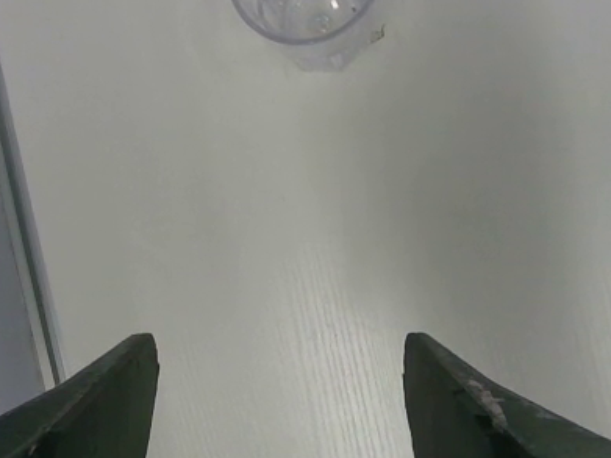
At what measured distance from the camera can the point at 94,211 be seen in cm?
43.4

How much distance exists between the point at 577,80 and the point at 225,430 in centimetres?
32.3

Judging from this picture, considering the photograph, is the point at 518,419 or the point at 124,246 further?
the point at 124,246

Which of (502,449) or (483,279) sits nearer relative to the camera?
(502,449)

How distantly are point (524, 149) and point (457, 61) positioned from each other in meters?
0.070

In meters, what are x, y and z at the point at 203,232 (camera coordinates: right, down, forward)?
(-0.070, 0.002, 0.421)

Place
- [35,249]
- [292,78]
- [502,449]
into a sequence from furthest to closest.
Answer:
[35,249] → [292,78] → [502,449]

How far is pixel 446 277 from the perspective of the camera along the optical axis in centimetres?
39.5

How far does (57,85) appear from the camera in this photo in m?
0.440

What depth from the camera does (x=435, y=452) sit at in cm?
11.4

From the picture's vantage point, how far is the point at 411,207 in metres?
0.400

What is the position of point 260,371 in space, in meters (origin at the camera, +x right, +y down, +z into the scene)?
(-0.031, 0.098, 0.412)

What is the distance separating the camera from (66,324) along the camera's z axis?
0.436 meters

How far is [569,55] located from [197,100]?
0.241 metres

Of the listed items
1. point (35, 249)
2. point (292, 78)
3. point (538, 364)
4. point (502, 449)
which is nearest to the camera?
point (502, 449)

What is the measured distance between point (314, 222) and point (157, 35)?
172 millimetres

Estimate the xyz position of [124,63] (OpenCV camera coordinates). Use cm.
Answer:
(-12.8, -11.7, 43.2)

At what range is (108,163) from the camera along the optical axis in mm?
433

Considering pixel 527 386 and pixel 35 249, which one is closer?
pixel 527 386

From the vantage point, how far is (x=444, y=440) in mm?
108

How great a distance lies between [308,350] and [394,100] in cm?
17.4

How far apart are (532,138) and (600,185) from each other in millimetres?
51

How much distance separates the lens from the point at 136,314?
0.427m
